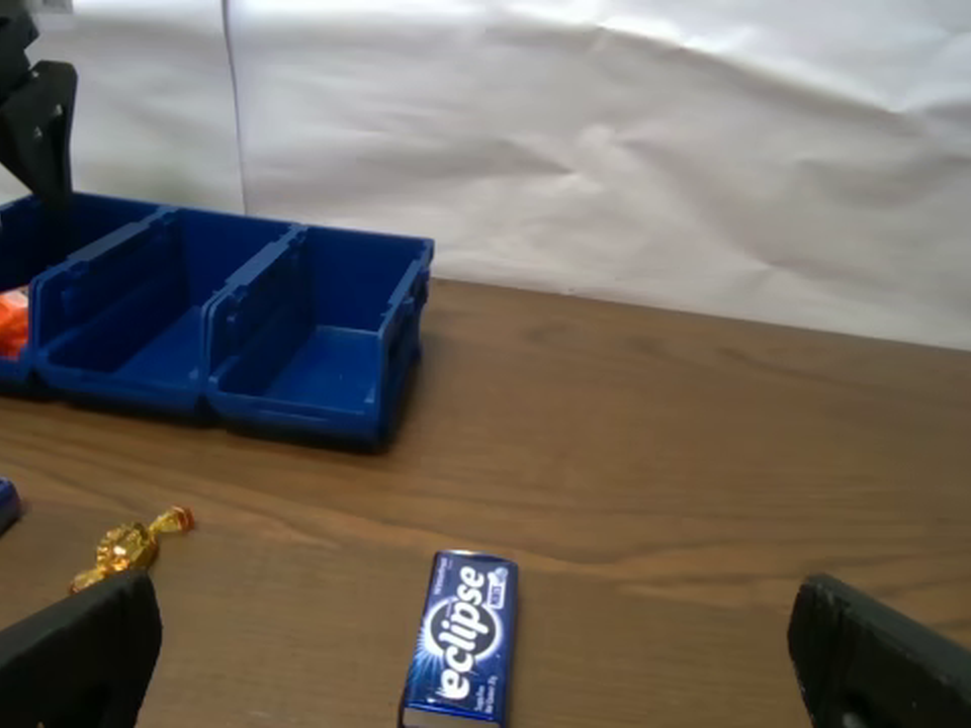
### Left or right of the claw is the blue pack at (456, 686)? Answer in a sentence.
The blue pack at (456, 686) is positioned to the gripper's left.

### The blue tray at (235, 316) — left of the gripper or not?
yep

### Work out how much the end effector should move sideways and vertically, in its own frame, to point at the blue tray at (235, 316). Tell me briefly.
You'd move 14.7 centimeters left and 7.9 centimeters down.

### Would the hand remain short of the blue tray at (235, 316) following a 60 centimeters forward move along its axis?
nope

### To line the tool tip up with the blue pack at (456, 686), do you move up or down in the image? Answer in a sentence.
Aiming the end effector at the blue pack at (456, 686) requires, in the camera image, a move down.

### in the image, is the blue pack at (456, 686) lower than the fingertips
Yep.

